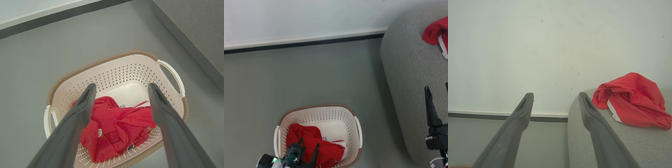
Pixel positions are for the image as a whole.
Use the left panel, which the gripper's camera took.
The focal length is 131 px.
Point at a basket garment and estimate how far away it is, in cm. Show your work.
Position in the image: (115, 125)
Edges: (104, 96), (125, 151)
Span in the image = sqrt((125 - 104)**2 + (151 - 96)**2) = 59 px
True span ~ 16.3 cm
Depth = focal length * true span / span in the image = 131 * 16.3 / 59 = 36.2 cm
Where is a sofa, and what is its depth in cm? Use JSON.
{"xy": [218, 20], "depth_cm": 33.8}
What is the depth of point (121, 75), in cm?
44.5
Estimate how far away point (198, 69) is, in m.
0.54
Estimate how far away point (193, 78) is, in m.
0.52
